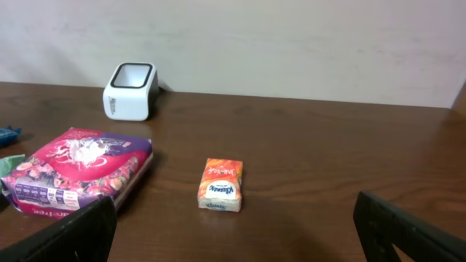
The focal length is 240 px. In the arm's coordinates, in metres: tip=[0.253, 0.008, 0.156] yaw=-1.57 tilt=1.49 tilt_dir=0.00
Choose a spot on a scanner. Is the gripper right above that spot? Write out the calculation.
Scanner: at (131, 90)
Where the gripper would land: below the picture
Gap right in the picture: about -0.191 m
Gap up in the picture: about 0.361 m
Picture right, in the arm's axes = (cos(yaw), sin(yaw)) = (cos(-1.57), sin(-1.57)) = (0.001, -1.000)
Picture up, in the arm's axes = (-sin(yaw), cos(yaw)) = (1.000, 0.001)
Move = gap right * picture right + gap up * picture up = -0.191 * (0.001, -1.000) + 0.361 * (1.000, 0.001) = (0.361, 0.191) m
New position = tip + move = (0.253, 0.008) + (0.361, 0.191) = (0.614, 0.199) m
Distance to move = sqrt(0.361^2 + 0.191^2) = 0.408 m
Lined up (within 0.02 m)? 0.408 >= 0.02, so no
